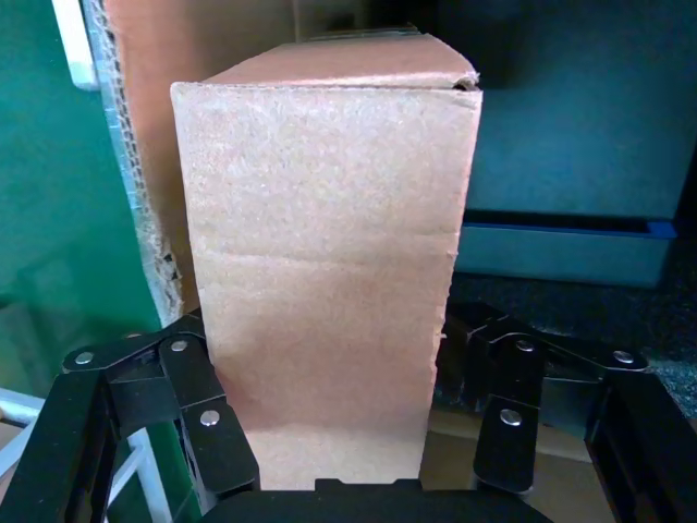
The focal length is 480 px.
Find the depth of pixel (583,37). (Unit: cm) The camera is 29.5 centimetres from pixel (583,37).
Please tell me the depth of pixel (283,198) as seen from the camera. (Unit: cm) About 9.6 centimetres.
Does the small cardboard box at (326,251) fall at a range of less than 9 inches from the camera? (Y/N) Y
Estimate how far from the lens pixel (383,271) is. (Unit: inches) Somewhere near 4.1 inches.
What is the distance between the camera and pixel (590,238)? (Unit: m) It's about 0.336 metres away.
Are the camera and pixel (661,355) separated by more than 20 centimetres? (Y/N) Y
